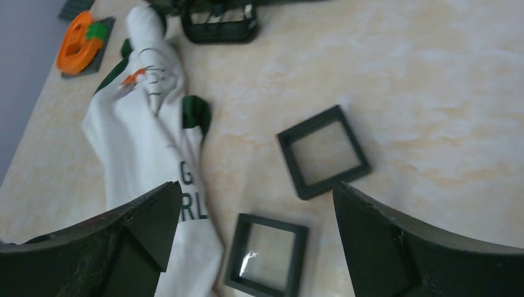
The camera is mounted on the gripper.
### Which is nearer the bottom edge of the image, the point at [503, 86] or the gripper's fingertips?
the gripper's fingertips

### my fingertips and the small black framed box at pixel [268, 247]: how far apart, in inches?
roughly 5.4 inches

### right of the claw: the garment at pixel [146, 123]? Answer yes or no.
no

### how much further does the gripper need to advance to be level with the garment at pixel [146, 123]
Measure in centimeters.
roughly 16.3 centimeters

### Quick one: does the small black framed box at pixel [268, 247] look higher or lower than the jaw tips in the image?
lower

